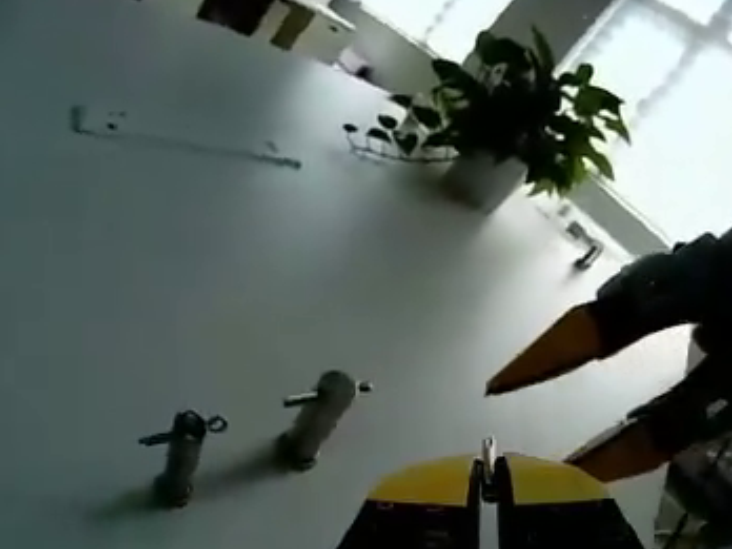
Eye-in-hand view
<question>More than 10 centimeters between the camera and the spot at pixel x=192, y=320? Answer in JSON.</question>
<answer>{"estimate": true}</answer>
